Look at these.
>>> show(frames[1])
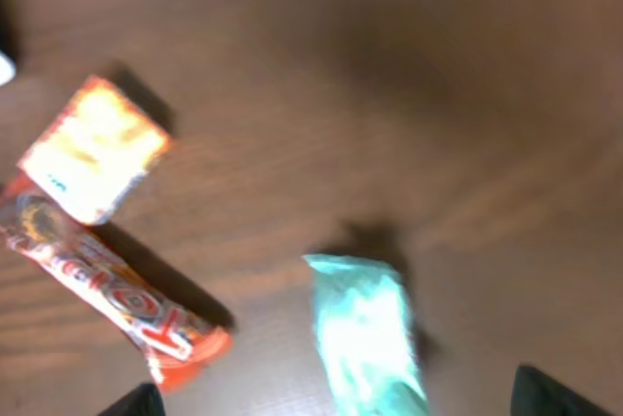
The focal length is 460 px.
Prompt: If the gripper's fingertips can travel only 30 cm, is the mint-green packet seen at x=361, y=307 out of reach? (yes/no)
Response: no

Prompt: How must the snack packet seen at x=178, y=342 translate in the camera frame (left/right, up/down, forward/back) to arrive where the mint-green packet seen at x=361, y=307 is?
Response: right: 10.2 cm, then up: 2.2 cm, then back: 1.3 cm

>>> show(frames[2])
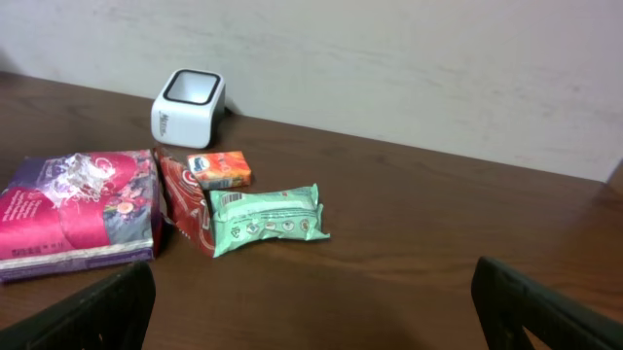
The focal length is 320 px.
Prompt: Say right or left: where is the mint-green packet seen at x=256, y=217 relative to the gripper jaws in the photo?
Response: left

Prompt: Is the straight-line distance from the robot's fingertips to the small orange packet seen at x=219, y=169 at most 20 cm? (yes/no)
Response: no

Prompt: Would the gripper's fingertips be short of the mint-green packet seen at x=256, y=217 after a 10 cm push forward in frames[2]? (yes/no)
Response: yes

